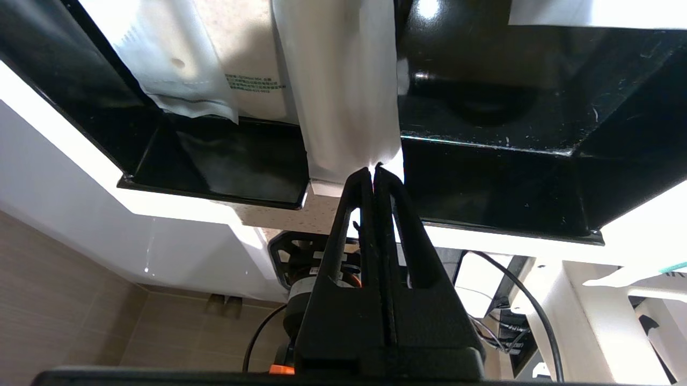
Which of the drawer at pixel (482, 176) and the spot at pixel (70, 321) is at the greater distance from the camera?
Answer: The spot at pixel (70, 321)
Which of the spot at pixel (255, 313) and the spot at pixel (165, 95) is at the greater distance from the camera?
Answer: The spot at pixel (255, 313)
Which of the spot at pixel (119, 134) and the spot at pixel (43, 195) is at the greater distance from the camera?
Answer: The spot at pixel (43, 195)
